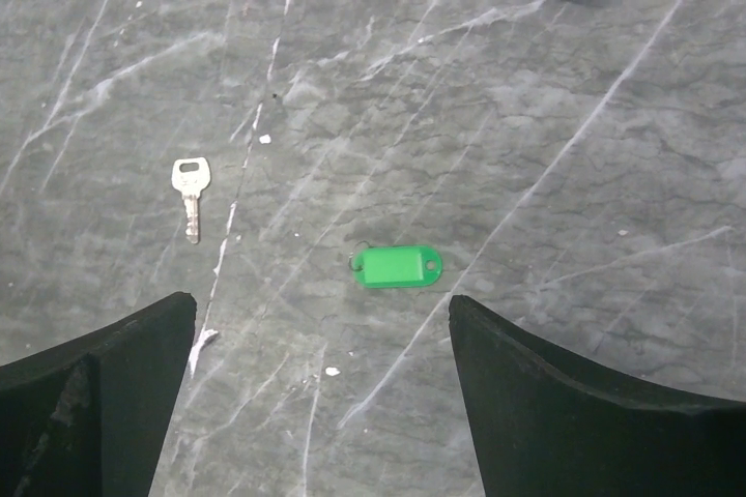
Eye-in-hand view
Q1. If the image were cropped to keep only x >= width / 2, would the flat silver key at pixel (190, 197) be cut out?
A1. yes

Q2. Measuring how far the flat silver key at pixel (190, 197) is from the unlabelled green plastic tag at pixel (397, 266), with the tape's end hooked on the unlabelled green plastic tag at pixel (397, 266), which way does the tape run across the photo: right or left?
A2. left

